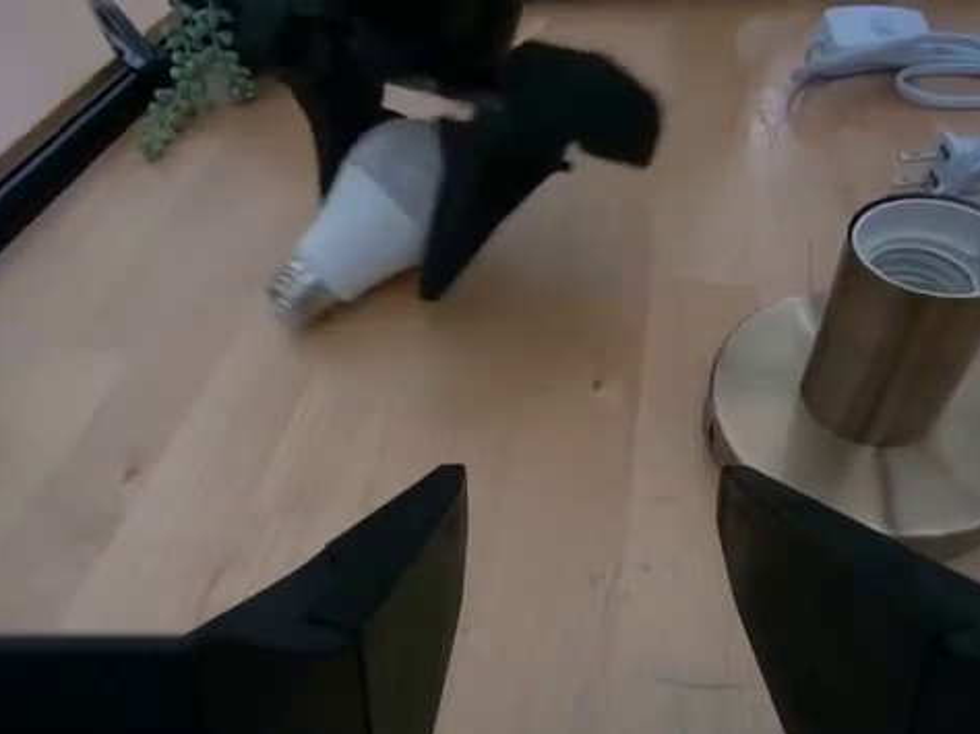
- When painting this scene from back to front, would the brass socket be painted before the white lightbulb?
- No
- If this photo were rotated 90 degrees clockwise, would the brass socket be below or above the white lightbulb?
- Below
- If a second camera were placed far out along the first camera's view direction, facing back at it, which object would it see as more distant, the brass socket or the white lightbulb?
- The brass socket
- If image x increased to the left instead, would the x of the white lightbulb minus the x of the brass socket be positive or negative?
- Positive
